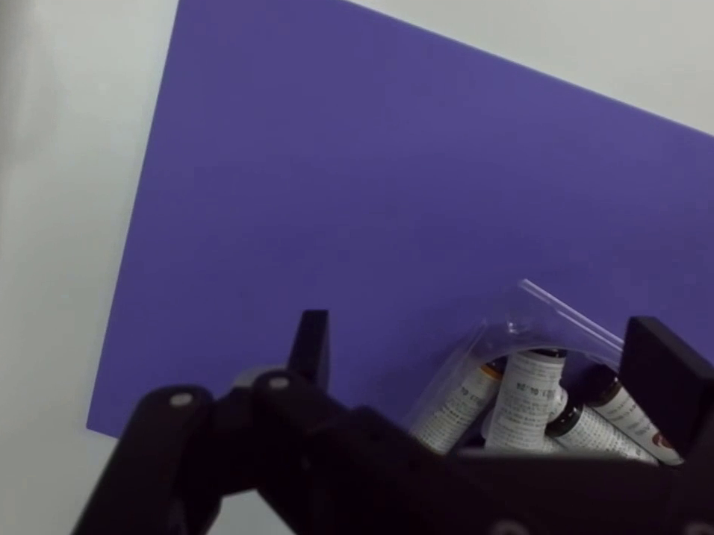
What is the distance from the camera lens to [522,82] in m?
0.24

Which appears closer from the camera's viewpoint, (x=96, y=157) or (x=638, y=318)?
(x=638, y=318)

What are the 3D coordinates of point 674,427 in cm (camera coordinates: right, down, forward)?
(7.7, 3.9, 13.1)

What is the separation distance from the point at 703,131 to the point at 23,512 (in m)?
0.43

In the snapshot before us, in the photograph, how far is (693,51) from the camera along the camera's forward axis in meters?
0.23

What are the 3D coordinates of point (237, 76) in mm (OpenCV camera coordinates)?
(-55, -88, 255)

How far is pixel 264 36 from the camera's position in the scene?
0.25 metres

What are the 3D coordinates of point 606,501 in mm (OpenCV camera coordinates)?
(39, 37, 84)

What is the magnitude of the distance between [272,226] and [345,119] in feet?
0.21

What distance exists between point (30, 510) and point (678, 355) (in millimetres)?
373

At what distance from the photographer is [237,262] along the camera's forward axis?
0.28 meters

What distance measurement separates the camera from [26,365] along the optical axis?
0.31 meters

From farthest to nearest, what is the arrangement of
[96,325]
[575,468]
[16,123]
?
1. [96,325]
2. [16,123]
3. [575,468]

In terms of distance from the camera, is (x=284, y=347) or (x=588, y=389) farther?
(x=284, y=347)

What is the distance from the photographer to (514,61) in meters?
0.24

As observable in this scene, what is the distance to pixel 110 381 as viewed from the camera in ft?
1.01

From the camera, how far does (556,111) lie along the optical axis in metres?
0.25

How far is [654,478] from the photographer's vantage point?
0.293 ft

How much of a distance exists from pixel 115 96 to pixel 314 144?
97 mm

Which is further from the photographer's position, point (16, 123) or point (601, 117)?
point (16, 123)

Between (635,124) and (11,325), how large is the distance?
33.5cm

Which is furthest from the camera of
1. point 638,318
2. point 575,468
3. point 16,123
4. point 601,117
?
point 16,123

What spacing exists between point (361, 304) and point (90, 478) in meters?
0.20
